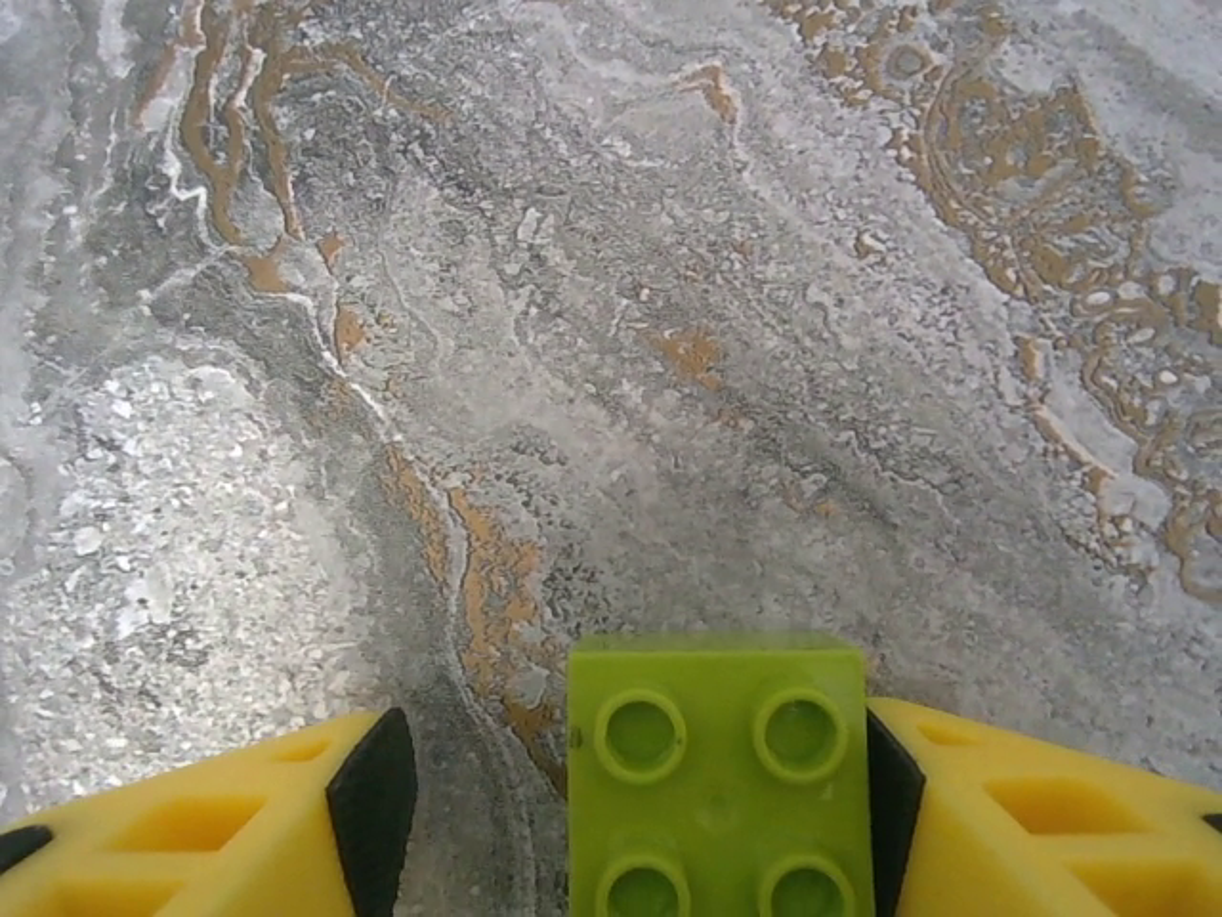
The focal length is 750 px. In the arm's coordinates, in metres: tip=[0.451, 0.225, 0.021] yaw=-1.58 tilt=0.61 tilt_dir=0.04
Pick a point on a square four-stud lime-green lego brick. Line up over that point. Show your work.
Square four-stud lime-green lego brick: at (718, 782)
Going straight down, the gripper lands at: (622, 741)
Gap right in the picture ≈ 0.011 m
Gap up in the picture ≈ -0.001 m
Picture right, in the arm's axes = (cos(yaw), sin(yaw)) = (cos(-1.58), sin(-1.58)) = (-0.009, -1.000)
Picture up, in the arm's axes = (-sin(yaw), cos(yaw)) = (1.000, -0.009)
Move = gap right * picture right + gap up * picture up = 0.011 * (-0.009, -1.000) + (-0.001) * (1.000, -0.009) = (-0.001, -0.011) m
Goal = tip + move = (0.451, 0.225) + (-0.001, -0.011) = (0.450, 0.214) m
Distance to move = sqrt((-0.001)^2 + (-0.011)^2) = 0.011 m
Already lined up (within 0.02 m)? 0.011 < 0.02, so yes
